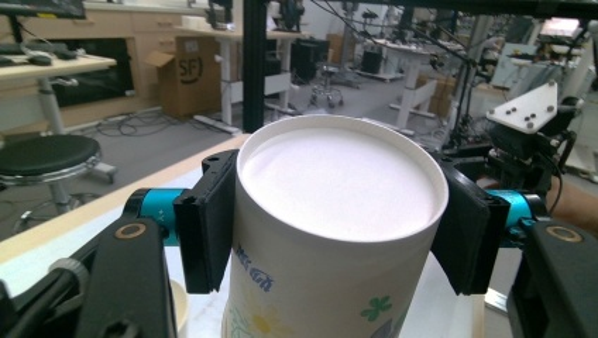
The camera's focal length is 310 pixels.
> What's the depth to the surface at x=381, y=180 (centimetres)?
8.5 cm
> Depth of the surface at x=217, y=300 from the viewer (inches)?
13.5 in
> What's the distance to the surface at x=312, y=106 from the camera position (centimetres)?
320.1 cm
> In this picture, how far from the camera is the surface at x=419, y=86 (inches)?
111.0 in
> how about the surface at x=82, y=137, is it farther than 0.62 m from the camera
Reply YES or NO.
YES
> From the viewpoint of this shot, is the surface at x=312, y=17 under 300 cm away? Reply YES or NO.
NO
